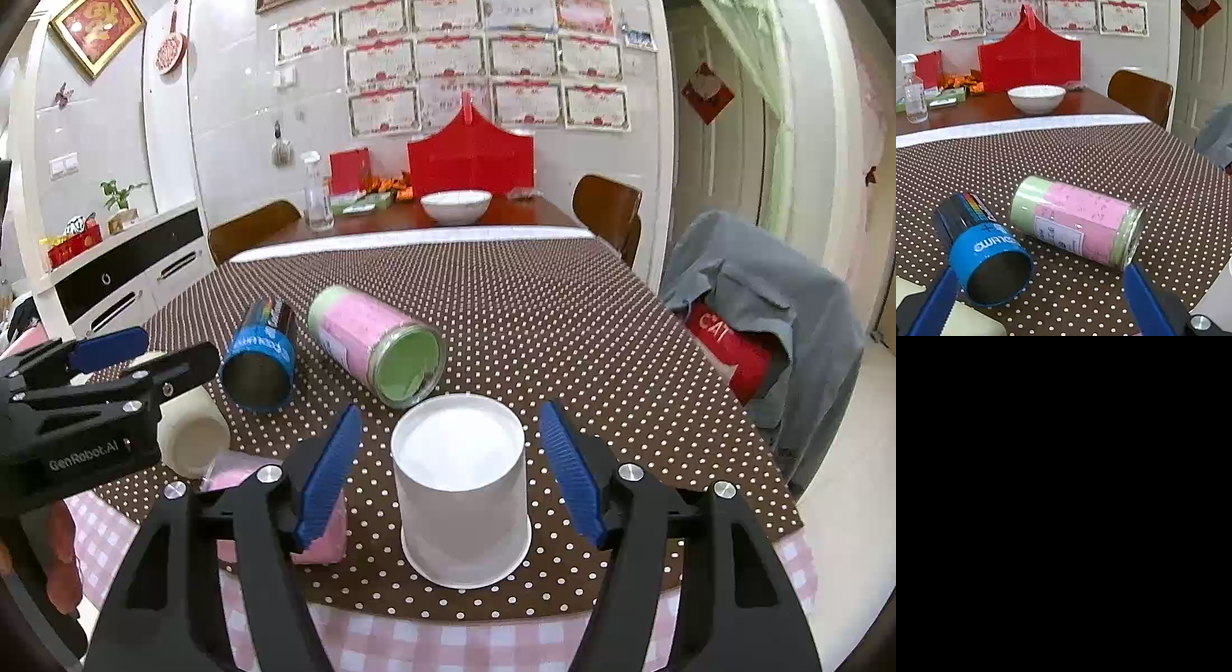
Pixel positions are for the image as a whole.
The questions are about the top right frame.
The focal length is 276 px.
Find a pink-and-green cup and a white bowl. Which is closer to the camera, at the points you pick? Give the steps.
Pink-and-green cup: pixel (1077, 221), depth ≈ 25.8 cm
White bowl: pixel (1036, 99), depth ≈ 71.9 cm
Compare the depths: 25.8 < 71.9
Answer: pink-and-green cup
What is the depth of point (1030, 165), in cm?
47.9
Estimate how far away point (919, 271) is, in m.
0.277
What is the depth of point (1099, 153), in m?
0.510
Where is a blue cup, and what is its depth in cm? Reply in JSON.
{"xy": [988, 250], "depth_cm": 21.7}
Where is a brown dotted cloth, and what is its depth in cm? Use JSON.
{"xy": [1081, 161], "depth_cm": 48.6}
